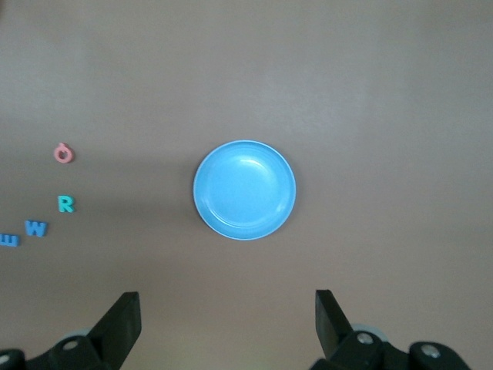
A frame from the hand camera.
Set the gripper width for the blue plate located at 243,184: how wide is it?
Approx. 198 millimetres.

